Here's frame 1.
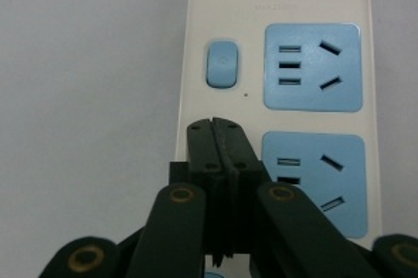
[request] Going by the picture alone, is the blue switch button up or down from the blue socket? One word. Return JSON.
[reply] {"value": "up"}
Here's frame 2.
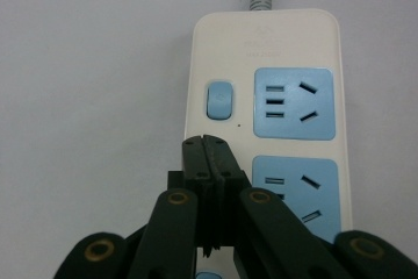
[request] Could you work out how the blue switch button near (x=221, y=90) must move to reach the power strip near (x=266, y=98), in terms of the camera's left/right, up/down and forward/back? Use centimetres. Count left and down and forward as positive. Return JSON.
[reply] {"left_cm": -2.0, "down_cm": 0.4, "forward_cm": -0.3}
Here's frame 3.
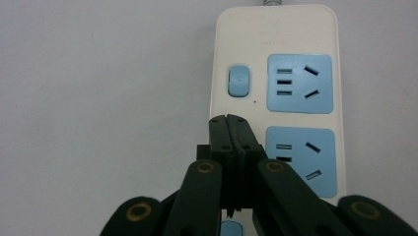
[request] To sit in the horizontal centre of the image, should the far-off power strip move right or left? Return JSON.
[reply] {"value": "left"}
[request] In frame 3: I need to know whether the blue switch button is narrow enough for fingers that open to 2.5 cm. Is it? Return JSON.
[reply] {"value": true}
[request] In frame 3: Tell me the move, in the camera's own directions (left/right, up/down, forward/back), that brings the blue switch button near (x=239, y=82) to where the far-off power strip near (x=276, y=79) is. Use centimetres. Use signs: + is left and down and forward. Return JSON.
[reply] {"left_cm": -2.1, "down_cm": -0.1, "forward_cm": -0.1}
